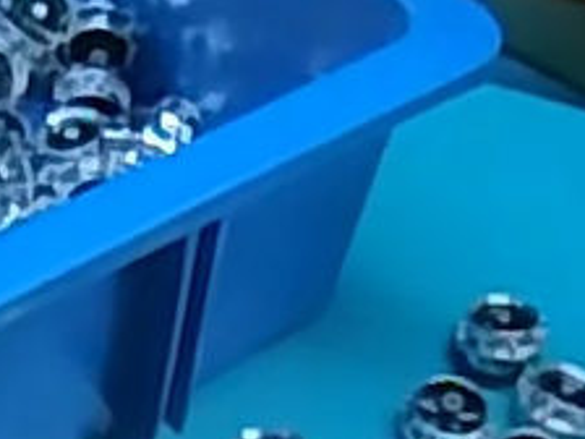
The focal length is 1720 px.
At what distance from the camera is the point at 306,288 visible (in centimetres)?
49.7

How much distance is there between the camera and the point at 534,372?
49.3 cm

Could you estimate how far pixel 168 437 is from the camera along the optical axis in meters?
0.465

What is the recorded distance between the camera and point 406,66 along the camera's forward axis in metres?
0.423

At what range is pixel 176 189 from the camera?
15.32 inches

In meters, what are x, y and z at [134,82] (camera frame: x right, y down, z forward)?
(-0.050, -0.043, 0.541)

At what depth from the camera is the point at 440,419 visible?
0.480 metres

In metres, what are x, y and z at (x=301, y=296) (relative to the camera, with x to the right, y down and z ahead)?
(0.003, 0.022, 0.496)

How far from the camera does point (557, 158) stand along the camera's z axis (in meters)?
0.563

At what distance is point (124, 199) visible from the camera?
384 mm

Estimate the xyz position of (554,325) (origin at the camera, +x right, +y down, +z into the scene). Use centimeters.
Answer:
(7.6, 3.1, 50.5)

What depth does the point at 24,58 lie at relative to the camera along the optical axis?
53.3cm
